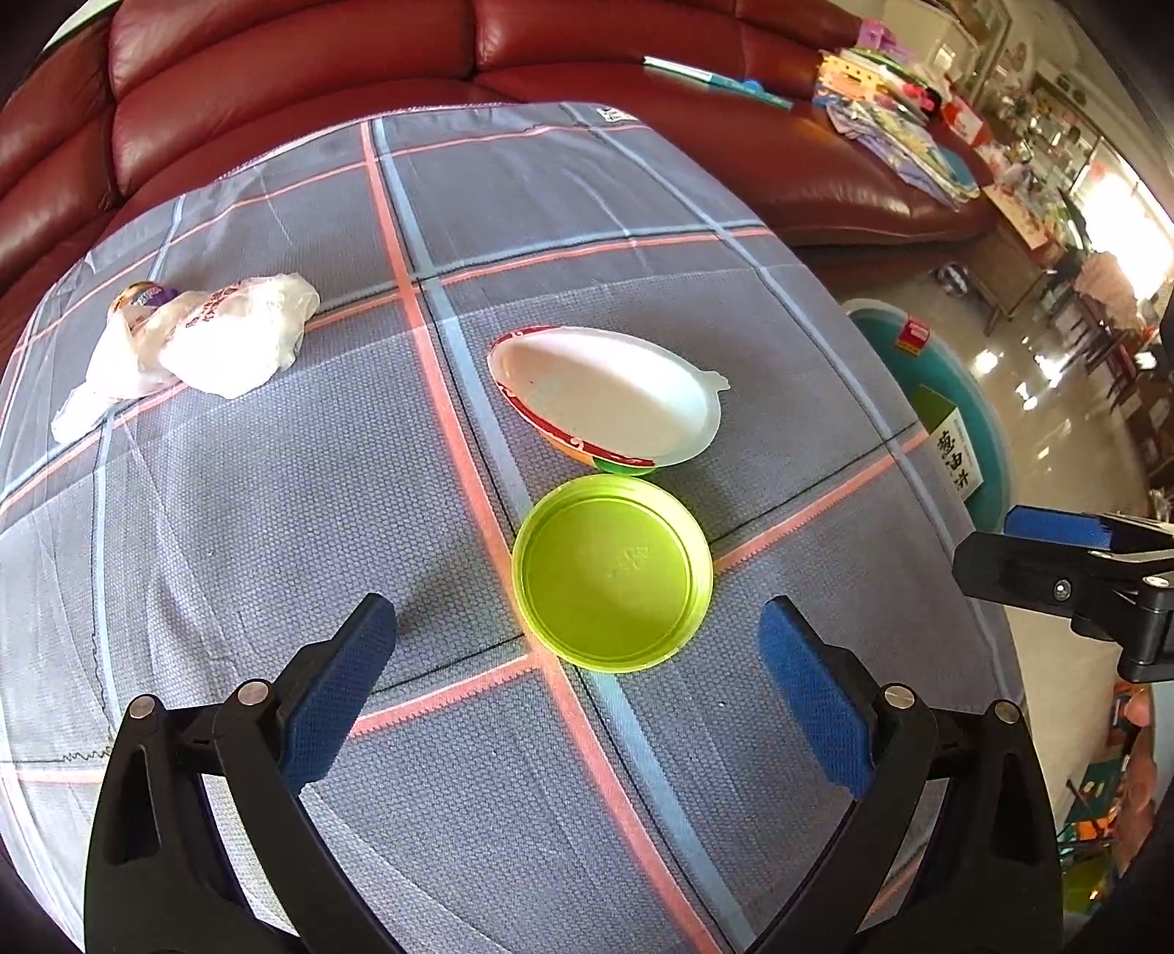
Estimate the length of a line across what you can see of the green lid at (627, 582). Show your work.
True size ≈ 5.7 cm
Opposite edges: (520, 524), (702, 623)
Apparent size = sqrt((702 - 520)^2 + (623 - 524)^2) = 207 px
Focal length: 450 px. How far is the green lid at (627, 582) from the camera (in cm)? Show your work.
Depth = focal length * true size / apparent size = 450 * 5.7 / 207 = 12.4 cm
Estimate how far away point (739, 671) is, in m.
0.12
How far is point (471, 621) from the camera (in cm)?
11.8
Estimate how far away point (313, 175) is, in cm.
21.8
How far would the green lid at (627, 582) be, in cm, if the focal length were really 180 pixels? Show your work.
Depth = focal length * true size / apparent size = 180 * 5.7 / 207 = 5.0 cm
